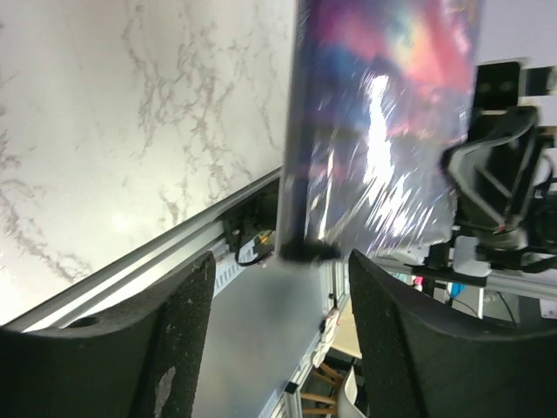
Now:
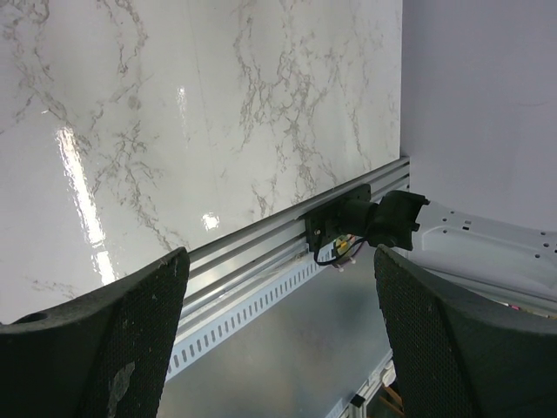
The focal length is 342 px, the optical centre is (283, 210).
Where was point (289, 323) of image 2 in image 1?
[215, 328]
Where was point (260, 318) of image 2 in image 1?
hidden
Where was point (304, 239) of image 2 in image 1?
[223, 240]
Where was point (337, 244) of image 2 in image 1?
[258, 240]
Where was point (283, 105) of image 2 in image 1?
[187, 103]
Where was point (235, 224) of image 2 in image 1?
[144, 236]
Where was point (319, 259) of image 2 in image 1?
[241, 259]
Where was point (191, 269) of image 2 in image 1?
[97, 293]
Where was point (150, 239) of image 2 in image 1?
[39, 269]
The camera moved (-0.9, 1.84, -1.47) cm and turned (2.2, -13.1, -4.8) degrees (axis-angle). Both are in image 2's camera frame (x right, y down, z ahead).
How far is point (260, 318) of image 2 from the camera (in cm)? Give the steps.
Match in image 1: hidden, so can't triangulate
Depth: about 50.3 cm
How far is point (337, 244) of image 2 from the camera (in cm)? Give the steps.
Match in image 1: (258, 240)
Lens distortion: small
Without the rotation = (258, 240) rotated by (-2.2, 13.1, 4.8) degrees = (334, 255)
Parallax in y = 255 - 244 = 11 px
Pixels from centre = 255 - 210 = 45 px
Depth = (focal length * move down - pixels from centre * move ahead) / parallax = (342 * 1.84 - 45 * (-1.47)) / 11 = (629.28 - (-66.15)) / 11 = 695.43 / 11 = 63.2 cm
